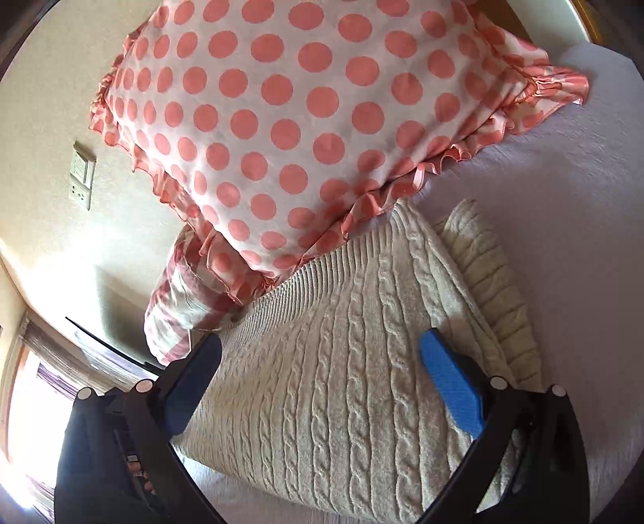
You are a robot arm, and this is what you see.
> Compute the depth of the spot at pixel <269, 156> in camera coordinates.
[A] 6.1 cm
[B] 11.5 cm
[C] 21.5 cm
[C] 21.5 cm
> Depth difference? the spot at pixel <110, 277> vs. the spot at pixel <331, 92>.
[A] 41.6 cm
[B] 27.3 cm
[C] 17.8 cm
[A] 41.6 cm
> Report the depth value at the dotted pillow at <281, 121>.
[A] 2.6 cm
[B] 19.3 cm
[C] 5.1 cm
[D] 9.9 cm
[B] 19.3 cm
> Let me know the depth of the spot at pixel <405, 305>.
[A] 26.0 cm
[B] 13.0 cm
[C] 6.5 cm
[B] 13.0 cm
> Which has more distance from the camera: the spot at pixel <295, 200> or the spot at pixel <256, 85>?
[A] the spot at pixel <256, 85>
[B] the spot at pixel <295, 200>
[B] the spot at pixel <295, 200>
